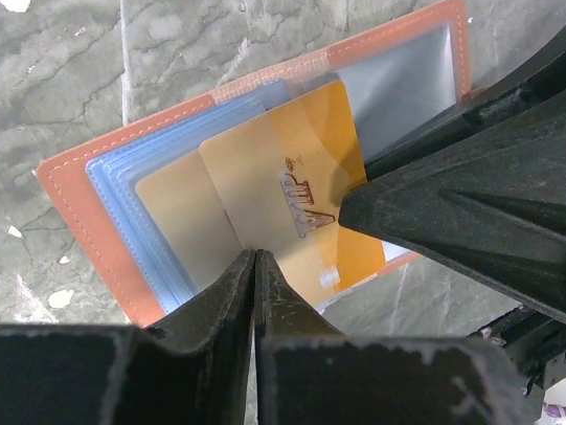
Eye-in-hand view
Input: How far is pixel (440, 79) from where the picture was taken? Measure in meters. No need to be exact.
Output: 0.17 meters, roughly.
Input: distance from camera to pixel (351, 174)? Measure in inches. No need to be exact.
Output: Roughly 6 inches.
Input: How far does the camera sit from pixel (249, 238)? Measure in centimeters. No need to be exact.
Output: Its depth is about 15 centimeters.
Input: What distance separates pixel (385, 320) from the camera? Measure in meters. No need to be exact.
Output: Around 0.21 meters.
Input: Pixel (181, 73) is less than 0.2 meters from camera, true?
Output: yes
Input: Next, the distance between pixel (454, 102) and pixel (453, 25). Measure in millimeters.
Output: Estimated: 30 millimeters.
